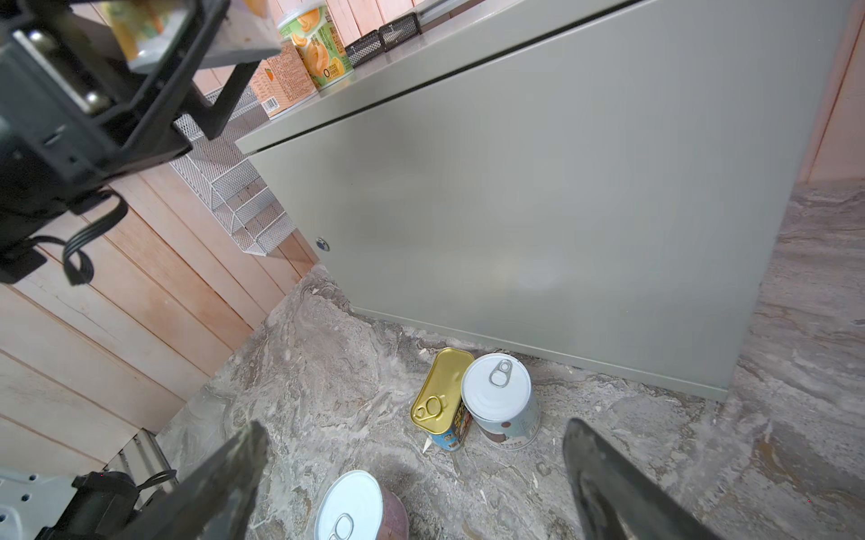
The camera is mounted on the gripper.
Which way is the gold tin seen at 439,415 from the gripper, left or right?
right

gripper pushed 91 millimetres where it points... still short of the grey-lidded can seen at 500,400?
yep

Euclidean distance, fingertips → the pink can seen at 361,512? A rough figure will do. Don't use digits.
two hundred sixty-five millimetres

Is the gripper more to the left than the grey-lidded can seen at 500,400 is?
yep

